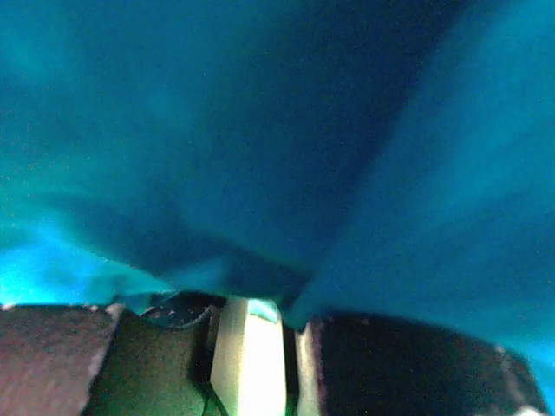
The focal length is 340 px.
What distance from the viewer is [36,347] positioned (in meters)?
0.031

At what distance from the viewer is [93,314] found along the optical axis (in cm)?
3.5

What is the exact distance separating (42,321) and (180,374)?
0.102 feet

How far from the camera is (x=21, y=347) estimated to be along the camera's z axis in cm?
3.1

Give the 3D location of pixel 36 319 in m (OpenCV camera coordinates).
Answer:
(-0.024, 0.011, 0.033)

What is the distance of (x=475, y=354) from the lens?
0.031 metres

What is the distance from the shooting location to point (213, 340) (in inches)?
3.15

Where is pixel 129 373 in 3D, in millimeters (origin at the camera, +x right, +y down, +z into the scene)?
(-19, 21, 44)

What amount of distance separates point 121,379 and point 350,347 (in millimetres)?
29

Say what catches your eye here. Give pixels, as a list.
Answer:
- shirt [277,139]

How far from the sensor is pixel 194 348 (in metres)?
0.063

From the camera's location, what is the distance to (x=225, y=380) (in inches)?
3.82

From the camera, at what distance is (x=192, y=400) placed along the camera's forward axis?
2.76 inches
